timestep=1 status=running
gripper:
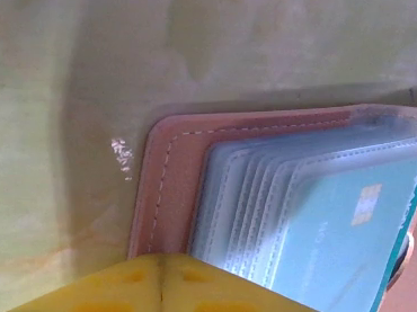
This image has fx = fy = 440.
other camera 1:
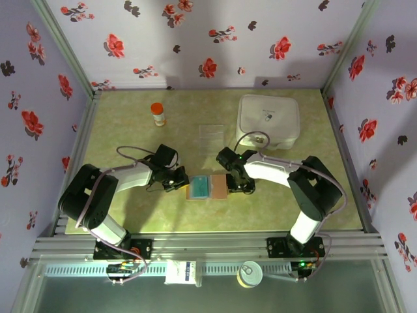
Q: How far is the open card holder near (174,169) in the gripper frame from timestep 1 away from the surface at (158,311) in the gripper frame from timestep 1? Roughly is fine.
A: 0.03 m
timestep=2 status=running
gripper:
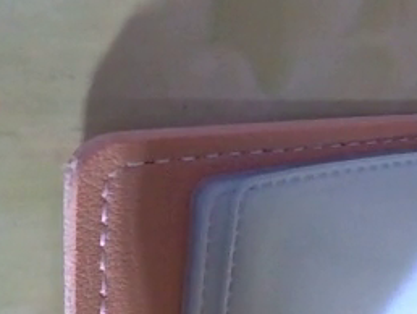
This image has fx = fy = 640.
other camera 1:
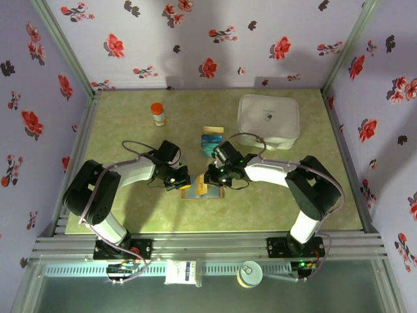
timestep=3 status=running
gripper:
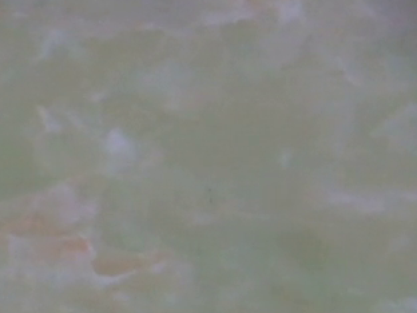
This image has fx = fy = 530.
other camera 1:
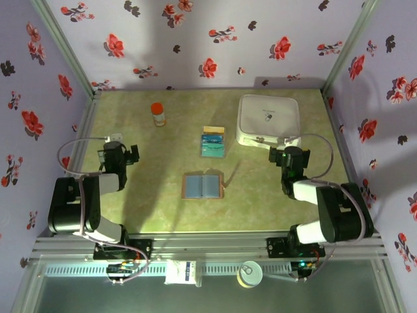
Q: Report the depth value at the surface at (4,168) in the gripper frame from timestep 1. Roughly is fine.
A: 0.07 m
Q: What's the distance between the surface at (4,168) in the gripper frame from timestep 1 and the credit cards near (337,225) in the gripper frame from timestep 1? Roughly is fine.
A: 0.07 m
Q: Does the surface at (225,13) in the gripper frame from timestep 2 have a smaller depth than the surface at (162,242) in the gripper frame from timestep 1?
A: yes
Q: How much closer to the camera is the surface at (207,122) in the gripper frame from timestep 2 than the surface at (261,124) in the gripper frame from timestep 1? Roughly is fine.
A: 0.02 m
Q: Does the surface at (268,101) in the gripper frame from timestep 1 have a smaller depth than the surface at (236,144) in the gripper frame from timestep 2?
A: no
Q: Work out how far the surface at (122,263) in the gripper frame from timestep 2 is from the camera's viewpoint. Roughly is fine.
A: 0.07 m
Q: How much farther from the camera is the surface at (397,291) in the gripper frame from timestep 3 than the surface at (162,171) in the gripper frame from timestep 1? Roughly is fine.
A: 0.07 m
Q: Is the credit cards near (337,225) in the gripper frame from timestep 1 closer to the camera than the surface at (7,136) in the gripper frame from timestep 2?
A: no
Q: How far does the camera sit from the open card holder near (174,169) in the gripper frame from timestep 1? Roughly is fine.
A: 0.09 m
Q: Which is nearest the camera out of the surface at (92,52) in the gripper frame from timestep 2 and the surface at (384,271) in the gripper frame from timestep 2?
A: the surface at (92,52) in the gripper frame from timestep 2
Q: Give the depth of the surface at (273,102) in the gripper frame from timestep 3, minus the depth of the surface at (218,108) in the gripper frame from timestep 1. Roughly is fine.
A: 0.10 m
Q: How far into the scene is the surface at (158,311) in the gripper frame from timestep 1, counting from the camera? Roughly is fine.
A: 0.07 m
